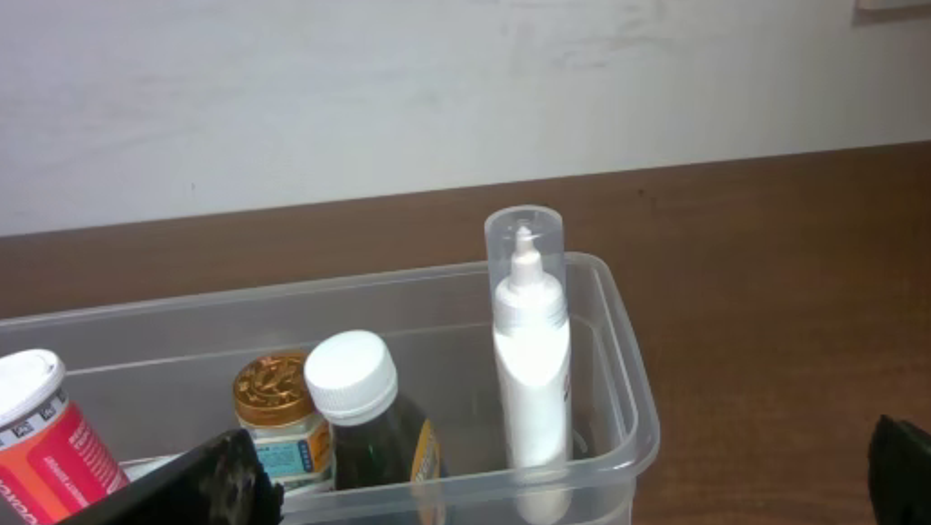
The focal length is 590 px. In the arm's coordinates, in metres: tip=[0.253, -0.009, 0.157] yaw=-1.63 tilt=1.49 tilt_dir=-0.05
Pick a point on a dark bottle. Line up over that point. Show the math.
Dark bottle: pixel (387, 449)
Going straight down, the gripper lands: below the image
Gap right in the image ≈ -0.067 m
Gap up in the image ≈ 0.090 m
Image right, in the arm's axes = (cos(yaw), sin(yaw)) = (cos(-1.63), sin(-1.63)) = (-0.059, -0.998)
Image up, in the arm's axes = (-sin(yaw), cos(yaw)) = (0.998, -0.059)
Move = gap right × image right + gap up × image up = -0.067 × (-0.059, -0.998) + 0.090 × (0.998, -0.059) = (0.094, 0.062) m
Goal = tip + move = (0.253, -0.009) + (0.094, 0.062) = (0.347, 0.053) m
Distance to move = √(0.094² + 0.062²) = 0.113 m
Lined up before moving (within 0.02 m)? 0.113 ≥ 0.02, so no
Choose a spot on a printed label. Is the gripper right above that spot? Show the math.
Printed label: pixel (434, 509)
Going straight down, the gripper lands: below the image
Gap right in the image ≈ -0.041 m
Gap up in the image ≈ 0.056 m
Image right, in the arm's axes = (cos(yaw), sin(yaw)) = (cos(-1.63), sin(-1.63)) = (-0.059, -0.998)
Image up, in the arm's axes = (-sin(yaw), cos(yaw)) = (0.998, -0.059)
Move = gap right × image right + gap up × image up = -0.041 × (-0.059, -0.998) + 0.056 × (0.998, -0.059) = (0.058, 0.038) m
Goal = tip + move = (0.253, -0.009) + (0.058, 0.038) = (0.311, 0.029) m
Distance to move = √(0.058² + 0.038²) = 0.069 m
Lined up (within 0.02 m)? 0.069 ≥ 0.02, so no
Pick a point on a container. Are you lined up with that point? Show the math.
Container: pixel (197, 335)
Going straight down, the gripper lands: below the image
Gap right in the image ≈ -0.180 m
Gap up in the image ≈ 0.164 m
Image right, in the arm's axes = (cos(yaw), sin(yaw)) = (cos(-1.63), sin(-1.63)) = (-0.059, -0.998)
Image up, in the arm's axes = (-sin(yaw), cos(yaw)) = (0.998, -0.059)
Move = gap right × image right + gap up × image up = -0.180 × (-0.059, -0.998) + 0.164 × (0.998, -0.059) = (0.174, 0.170) m
Goal = tip + move = (0.253, -0.009) + (0.174, 0.170) = (0.427, 0.161) m
Distance to move = √(0.174² + 0.170²) = 0.243 m
Lined up (within 0.02 m)? 0.243 ≥ 0.02, so no
